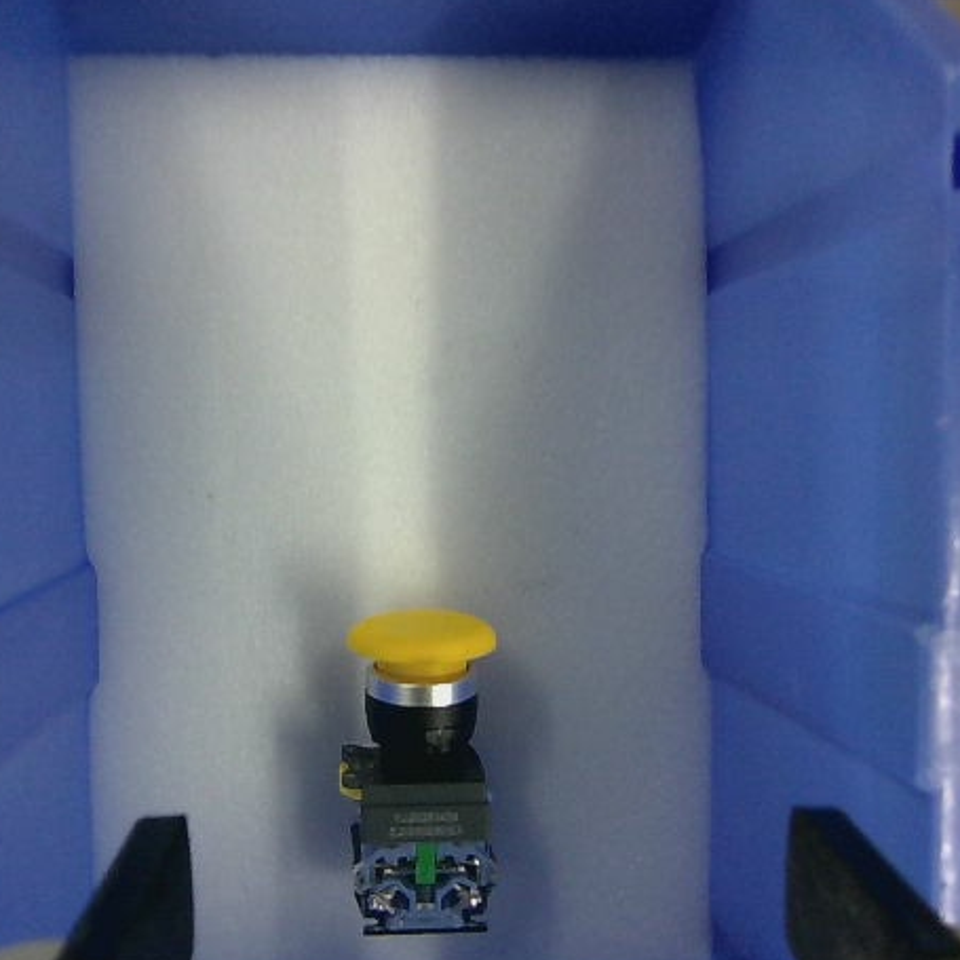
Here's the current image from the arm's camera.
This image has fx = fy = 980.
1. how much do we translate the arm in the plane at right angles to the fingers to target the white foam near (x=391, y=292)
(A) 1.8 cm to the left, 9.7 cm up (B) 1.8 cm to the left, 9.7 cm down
A
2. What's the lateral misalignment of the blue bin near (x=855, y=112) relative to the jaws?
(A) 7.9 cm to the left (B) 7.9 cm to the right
B
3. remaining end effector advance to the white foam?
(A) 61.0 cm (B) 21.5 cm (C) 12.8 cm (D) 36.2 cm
C
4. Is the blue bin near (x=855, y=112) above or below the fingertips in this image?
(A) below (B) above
B
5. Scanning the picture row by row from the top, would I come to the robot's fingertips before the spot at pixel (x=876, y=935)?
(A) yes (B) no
A
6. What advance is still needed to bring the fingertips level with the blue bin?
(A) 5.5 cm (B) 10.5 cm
A
